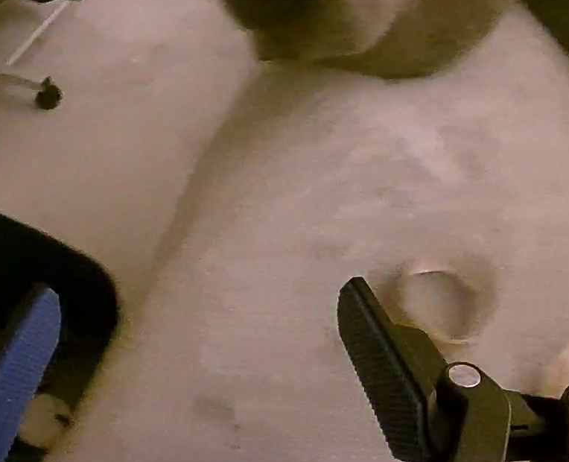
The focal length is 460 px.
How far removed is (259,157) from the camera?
0.837ft

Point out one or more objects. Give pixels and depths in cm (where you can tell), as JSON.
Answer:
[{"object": "bed", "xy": [272, 442], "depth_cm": 16.2}, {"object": "cardboard ring", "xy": [440, 302]}]

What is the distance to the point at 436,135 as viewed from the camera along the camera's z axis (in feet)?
0.883

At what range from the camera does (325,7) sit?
0.194 meters

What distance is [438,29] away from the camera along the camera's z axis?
290 millimetres

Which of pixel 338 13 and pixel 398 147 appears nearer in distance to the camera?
pixel 338 13

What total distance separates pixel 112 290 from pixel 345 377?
22.2 cm

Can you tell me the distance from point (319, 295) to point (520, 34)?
0.352m

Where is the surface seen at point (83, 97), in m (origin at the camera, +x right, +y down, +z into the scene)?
(-0.377, -0.248, 0.780)

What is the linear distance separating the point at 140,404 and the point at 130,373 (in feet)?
0.061

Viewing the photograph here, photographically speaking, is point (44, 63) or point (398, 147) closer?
point (398, 147)

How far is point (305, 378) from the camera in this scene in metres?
0.177

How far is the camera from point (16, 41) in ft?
2.554

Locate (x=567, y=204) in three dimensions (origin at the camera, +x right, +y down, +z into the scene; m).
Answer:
(0.190, -0.009, 0.262)

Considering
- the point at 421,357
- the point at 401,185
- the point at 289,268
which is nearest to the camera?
the point at 421,357

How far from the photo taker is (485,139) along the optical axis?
0.277 meters

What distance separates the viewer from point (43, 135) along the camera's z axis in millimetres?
720

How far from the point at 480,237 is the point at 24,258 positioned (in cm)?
32.8
